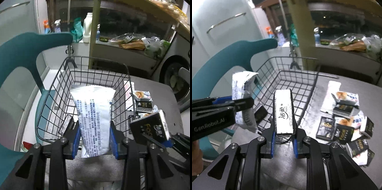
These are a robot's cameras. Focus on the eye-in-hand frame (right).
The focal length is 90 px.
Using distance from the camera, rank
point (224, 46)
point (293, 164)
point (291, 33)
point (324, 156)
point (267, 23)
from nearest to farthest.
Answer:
1. point (324, 156)
2. point (293, 164)
3. point (224, 46)
4. point (291, 33)
5. point (267, 23)

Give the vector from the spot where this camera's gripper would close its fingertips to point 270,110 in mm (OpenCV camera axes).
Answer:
(-56, 17, 211)

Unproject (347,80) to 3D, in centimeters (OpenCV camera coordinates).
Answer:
(27.2, -6.8, 33.8)

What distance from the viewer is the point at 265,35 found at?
0.915m

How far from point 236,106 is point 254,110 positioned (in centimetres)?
19.0

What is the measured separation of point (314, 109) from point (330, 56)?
731mm

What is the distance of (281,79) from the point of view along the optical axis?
433mm

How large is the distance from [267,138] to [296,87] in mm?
312

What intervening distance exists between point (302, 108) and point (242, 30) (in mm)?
917

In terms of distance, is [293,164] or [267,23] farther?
[267,23]

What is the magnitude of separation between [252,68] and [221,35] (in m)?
0.517

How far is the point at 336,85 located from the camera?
32.7cm

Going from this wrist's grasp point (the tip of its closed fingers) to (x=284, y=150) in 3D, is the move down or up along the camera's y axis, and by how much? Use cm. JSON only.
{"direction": "down", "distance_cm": 12.5}

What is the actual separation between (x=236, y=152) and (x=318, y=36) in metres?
1.033

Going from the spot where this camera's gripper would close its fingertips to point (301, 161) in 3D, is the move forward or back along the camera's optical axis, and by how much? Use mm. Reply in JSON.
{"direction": "forward", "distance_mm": 76}

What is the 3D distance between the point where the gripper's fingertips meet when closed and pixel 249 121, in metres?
0.061

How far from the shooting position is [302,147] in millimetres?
71

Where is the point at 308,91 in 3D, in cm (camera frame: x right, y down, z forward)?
(8.5, -1.4, 35.2)

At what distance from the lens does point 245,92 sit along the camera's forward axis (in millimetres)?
136

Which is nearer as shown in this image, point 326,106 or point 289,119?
point 289,119

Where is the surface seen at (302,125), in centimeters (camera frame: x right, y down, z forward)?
(5.1, 9.6, 27.5)

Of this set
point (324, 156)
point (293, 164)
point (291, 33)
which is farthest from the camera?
point (291, 33)

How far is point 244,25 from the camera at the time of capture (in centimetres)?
64.1

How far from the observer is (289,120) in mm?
83

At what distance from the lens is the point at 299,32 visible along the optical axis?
0.401m

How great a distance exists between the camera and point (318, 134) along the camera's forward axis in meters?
0.225
